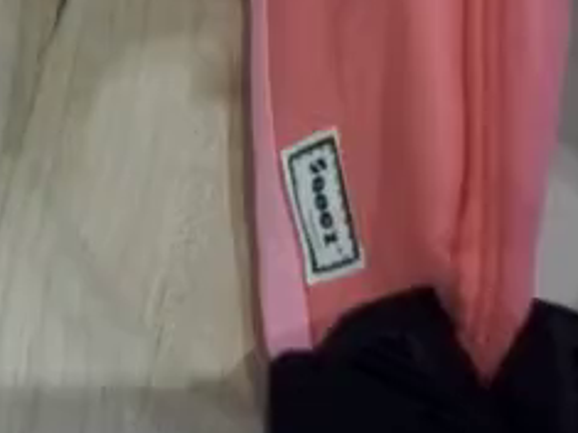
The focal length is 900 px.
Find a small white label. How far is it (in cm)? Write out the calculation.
Position in the image: (316, 185)
Opposite edges: (307, 139), (337, 276)
Span in the image = sqrt((337 - 307)^2 + (276 - 139)^2) = 140 px
Actual span: about 3.3 cm
Depth = focal length * actual span / span in the image = 900 * 3.3 / 140 = 21.2 cm
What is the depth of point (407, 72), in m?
0.191
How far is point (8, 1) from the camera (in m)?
0.277
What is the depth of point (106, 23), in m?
0.280
